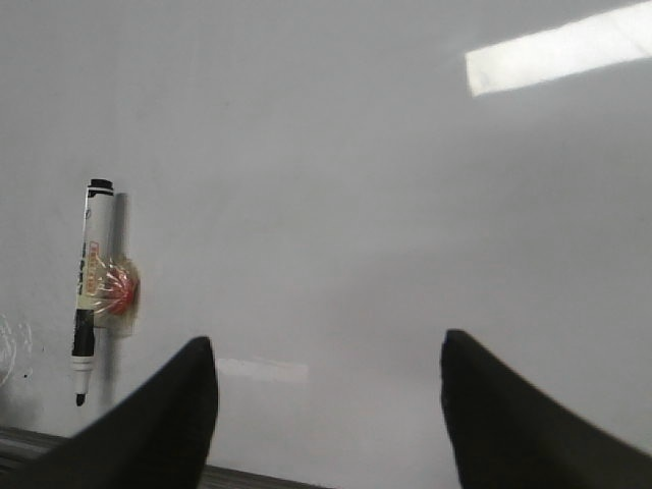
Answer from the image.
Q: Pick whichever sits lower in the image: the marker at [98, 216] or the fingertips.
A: The fingertips.
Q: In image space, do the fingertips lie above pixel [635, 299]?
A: Nope.
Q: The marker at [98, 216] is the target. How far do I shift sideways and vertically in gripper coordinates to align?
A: Left: 14.9 cm / down: 3.3 cm.
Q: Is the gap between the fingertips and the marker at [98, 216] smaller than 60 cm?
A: Yep.
